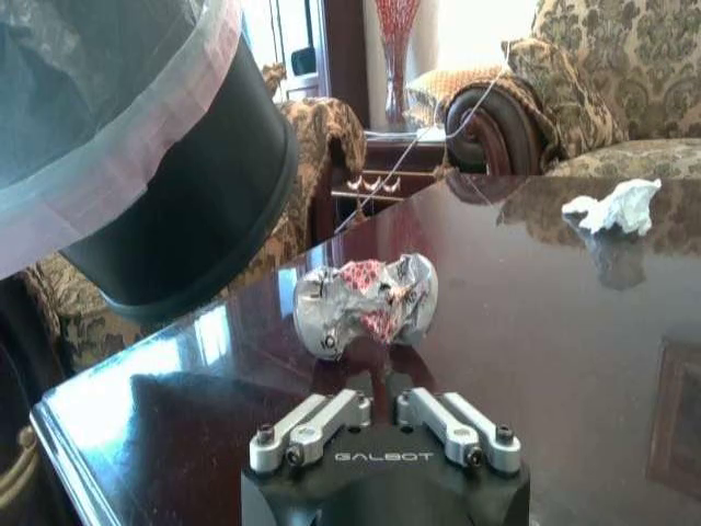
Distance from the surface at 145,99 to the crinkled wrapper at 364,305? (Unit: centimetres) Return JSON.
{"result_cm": 16.1}
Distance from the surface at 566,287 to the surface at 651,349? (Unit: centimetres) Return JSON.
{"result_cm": 9.2}
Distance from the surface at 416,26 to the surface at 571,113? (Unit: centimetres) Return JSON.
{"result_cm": 130.5}
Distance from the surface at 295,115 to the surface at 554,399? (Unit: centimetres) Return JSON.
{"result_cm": 97.8}
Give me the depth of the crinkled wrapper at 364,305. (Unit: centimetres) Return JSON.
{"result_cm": 24.8}
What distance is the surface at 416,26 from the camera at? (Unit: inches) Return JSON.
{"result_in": 85.9}
